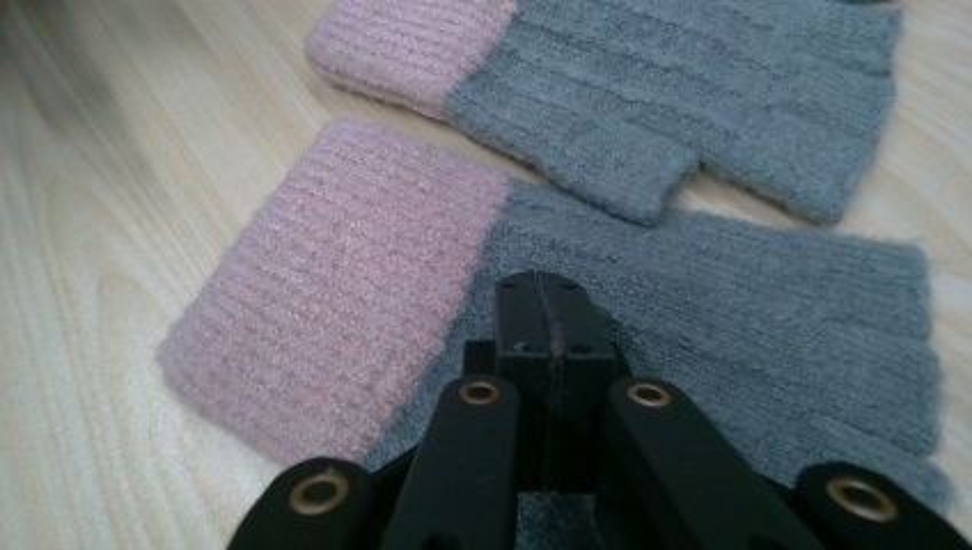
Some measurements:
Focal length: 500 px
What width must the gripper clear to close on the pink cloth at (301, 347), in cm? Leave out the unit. 8.3
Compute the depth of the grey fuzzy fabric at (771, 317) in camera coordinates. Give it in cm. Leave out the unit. 11.1
